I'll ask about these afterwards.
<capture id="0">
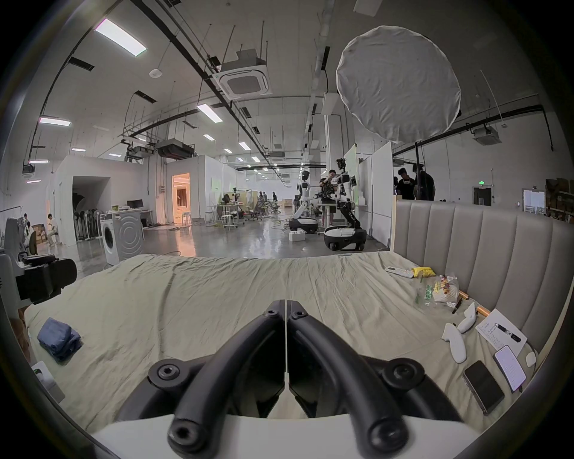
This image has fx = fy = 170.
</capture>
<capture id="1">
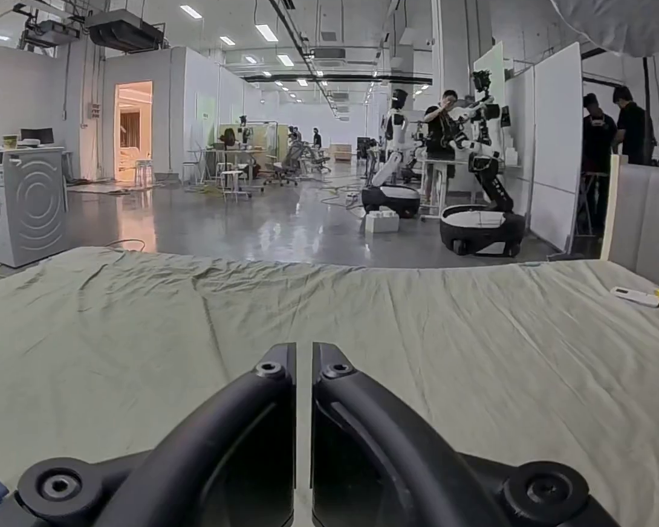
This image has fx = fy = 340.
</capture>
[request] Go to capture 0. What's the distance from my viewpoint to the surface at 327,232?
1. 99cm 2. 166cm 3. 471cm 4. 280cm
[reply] 4
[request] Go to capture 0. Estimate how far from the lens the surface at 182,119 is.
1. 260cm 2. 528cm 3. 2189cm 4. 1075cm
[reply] 2
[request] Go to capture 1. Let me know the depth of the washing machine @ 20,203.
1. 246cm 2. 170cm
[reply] 2
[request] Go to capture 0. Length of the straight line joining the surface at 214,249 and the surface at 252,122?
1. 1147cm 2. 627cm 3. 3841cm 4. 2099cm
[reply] 2
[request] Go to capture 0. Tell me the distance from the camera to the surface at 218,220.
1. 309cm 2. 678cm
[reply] 2
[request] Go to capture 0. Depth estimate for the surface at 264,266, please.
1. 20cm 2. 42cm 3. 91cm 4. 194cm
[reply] 3
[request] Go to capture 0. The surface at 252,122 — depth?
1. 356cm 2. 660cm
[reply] 2
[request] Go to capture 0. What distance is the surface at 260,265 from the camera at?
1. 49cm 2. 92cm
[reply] 2
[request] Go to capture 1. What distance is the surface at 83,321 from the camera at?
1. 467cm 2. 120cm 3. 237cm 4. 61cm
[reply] 4
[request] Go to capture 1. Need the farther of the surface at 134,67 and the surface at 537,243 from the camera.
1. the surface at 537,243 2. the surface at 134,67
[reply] 2
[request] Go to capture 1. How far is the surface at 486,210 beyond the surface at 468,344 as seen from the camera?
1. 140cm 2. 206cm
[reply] 2
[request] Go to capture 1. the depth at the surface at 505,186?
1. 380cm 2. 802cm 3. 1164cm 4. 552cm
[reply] 1
